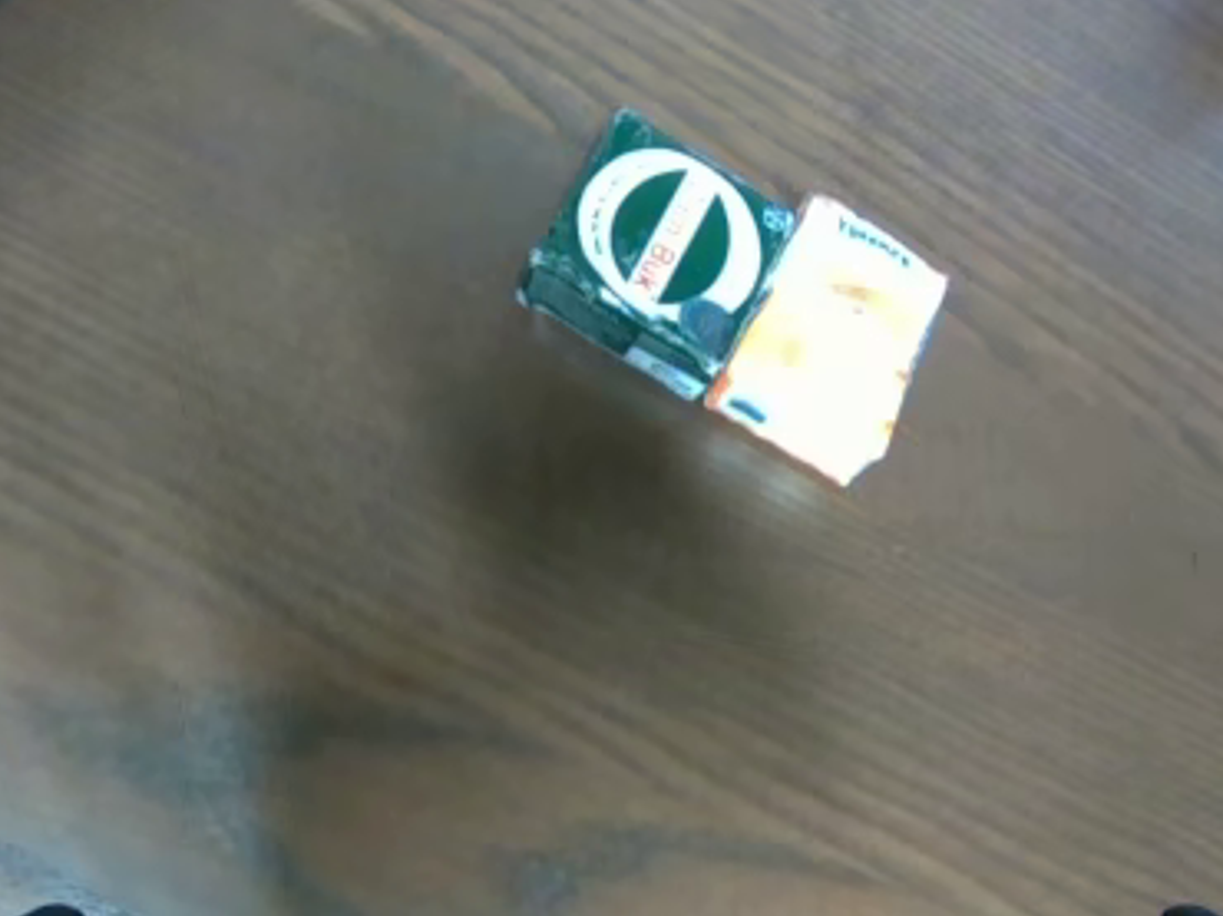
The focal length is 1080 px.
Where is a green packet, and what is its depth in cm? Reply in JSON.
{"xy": [662, 243], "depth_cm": 30.7}
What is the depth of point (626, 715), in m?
0.30
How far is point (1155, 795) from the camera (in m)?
0.34
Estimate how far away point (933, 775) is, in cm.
32.1
